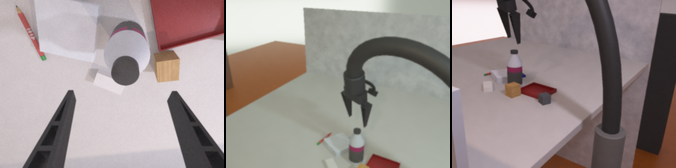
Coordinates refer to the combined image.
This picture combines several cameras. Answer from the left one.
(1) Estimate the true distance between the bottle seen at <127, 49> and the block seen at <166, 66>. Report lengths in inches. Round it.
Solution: 5
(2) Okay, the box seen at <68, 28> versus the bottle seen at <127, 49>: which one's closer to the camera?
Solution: bottle
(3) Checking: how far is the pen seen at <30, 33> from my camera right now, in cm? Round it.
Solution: 29
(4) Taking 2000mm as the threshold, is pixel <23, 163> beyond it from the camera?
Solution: nope
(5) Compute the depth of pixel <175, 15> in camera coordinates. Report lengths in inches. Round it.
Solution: 10
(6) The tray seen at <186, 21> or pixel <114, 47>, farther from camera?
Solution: tray seen at <186, 21>
